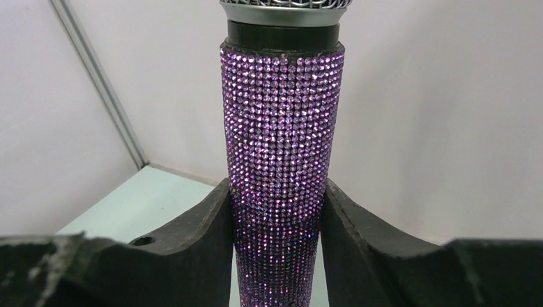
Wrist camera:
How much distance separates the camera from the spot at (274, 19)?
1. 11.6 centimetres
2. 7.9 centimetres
2
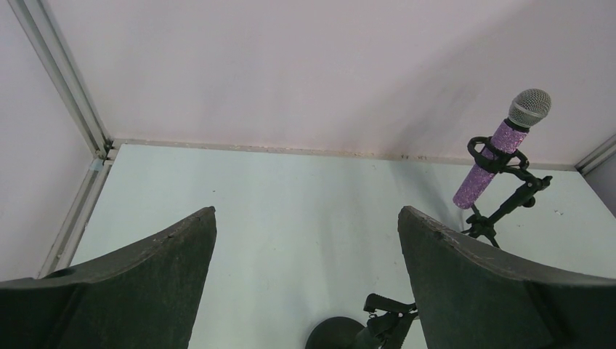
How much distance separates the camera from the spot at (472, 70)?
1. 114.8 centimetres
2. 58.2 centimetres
2
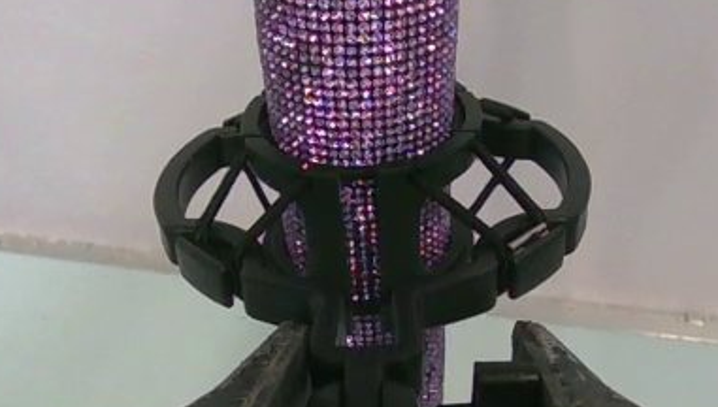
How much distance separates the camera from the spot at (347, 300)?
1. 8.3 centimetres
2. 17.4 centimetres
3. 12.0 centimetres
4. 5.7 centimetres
2
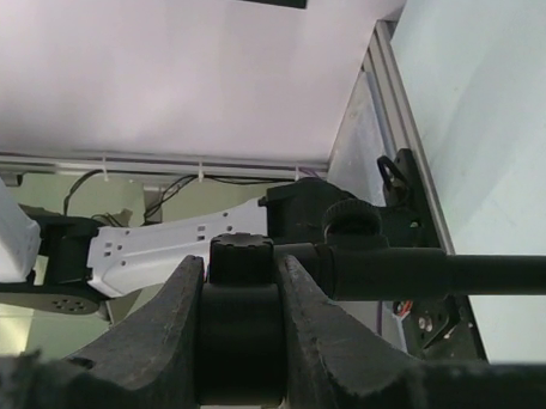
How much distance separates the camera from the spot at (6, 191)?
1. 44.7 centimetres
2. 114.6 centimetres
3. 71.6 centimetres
1
